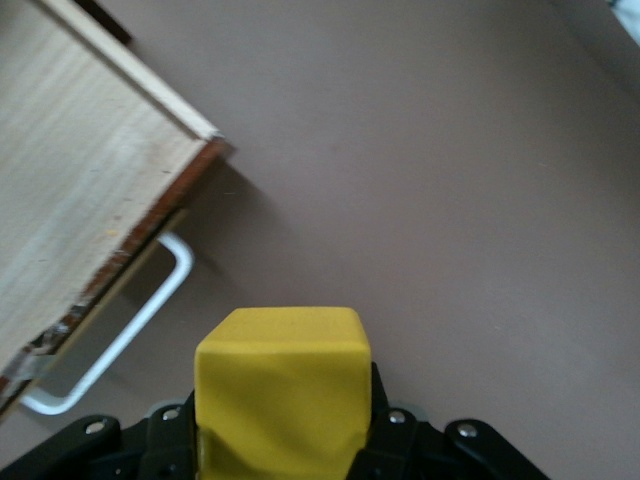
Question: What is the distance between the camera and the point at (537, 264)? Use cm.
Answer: About 43.4 cm

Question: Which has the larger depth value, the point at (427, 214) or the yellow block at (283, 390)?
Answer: The point at (427, 214)

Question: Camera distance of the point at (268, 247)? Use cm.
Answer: About 42.0 cm

